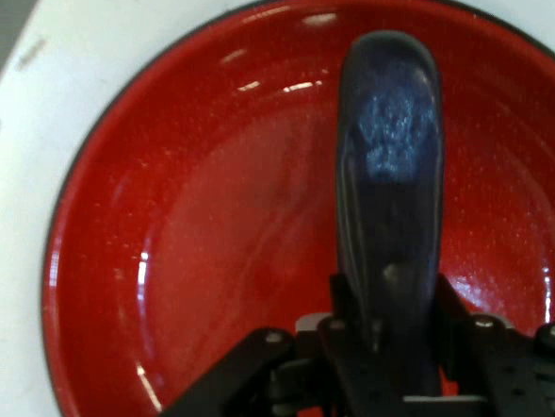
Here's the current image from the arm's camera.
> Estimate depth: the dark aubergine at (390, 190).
16.2cm
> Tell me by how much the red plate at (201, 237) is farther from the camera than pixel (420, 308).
10.0cm
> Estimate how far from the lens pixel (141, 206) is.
26.1cm
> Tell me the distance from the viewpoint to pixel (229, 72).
25.0cm
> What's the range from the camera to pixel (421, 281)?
16.3cm
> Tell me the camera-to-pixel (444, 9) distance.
22.2cm
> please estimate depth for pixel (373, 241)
16.5cm
